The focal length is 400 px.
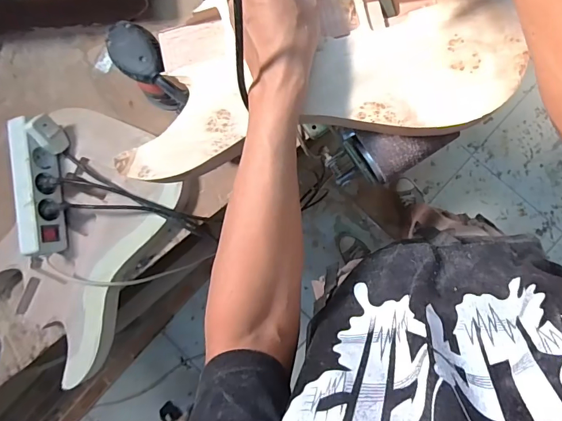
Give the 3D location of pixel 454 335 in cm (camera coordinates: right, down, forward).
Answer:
(13.6, 9.6, 30.1)

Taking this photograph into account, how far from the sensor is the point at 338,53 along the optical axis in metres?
0.379

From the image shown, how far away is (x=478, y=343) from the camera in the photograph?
287 millimetres

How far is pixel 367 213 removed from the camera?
1.355m

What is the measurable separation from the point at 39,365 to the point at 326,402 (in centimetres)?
165.1

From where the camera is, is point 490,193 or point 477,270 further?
point 490,193

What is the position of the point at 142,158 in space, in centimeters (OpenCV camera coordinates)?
(-13.9, -5.6, 43.0)

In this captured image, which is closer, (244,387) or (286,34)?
(244,387)

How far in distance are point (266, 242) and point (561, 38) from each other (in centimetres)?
27.6

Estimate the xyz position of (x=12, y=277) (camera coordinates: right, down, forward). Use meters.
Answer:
(-0.478, 0.117, 0.803)

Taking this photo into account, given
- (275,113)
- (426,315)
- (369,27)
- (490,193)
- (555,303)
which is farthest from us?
(490,193)

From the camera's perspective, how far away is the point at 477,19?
0.352m

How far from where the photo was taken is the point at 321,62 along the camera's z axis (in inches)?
15.11

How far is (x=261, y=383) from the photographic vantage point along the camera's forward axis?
29.6cm

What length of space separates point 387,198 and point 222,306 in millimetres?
1096

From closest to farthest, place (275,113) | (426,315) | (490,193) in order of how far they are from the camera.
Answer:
(426,315) → (275,113) → (490,193)

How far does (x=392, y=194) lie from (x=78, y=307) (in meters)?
0.972

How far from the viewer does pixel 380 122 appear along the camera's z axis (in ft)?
1.245

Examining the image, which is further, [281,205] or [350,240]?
[350,240]

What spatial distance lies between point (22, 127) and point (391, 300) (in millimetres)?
644

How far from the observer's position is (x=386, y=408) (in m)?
0.252

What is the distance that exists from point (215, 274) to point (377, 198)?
3.529 ft

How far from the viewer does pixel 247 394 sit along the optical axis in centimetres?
28.9
